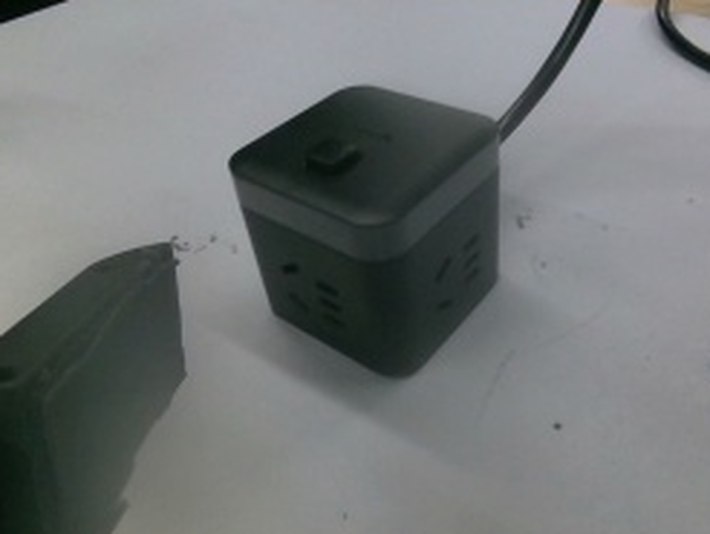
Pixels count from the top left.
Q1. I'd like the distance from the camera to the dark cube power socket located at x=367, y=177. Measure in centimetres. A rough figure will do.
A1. 16

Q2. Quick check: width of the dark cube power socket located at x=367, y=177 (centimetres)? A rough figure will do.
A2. 7

